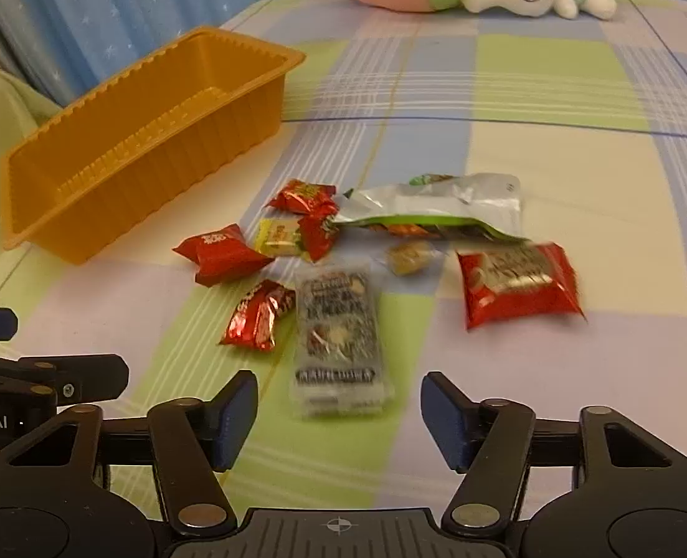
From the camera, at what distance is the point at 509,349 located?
217mm

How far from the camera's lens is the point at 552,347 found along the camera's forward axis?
21.1cm

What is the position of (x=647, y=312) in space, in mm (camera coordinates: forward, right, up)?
(208, 160, -18)

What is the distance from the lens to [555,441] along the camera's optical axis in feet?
0.271

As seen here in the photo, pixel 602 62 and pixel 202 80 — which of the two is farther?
pixel 202 80

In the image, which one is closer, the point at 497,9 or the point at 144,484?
the point at 144,484

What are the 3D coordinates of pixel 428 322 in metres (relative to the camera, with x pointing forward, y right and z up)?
(0.238, 0.044, -0.023)

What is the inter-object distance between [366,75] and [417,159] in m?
0.154

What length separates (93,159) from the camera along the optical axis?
1.443ft

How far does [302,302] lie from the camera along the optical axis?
0.776 feet

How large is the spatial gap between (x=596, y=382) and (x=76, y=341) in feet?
1.036

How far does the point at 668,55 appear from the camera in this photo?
36.4cm

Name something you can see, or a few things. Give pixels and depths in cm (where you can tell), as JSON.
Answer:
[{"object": "grey-and-clear packet", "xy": [340, 340]}, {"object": "small tan sweet", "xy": [412, 258], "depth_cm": 25.2}]

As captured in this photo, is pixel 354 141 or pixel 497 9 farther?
pixel 497 9

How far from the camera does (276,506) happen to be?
0.623ft

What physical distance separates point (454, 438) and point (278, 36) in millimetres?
601

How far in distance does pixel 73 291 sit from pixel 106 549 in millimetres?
324

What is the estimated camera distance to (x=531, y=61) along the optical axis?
391mm
